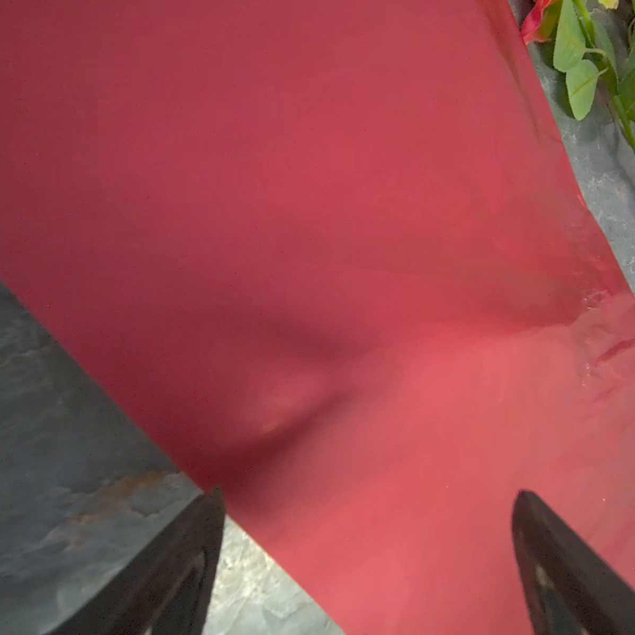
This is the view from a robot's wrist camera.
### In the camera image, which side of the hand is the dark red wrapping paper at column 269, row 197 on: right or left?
Left

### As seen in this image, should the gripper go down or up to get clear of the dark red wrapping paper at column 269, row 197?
Down

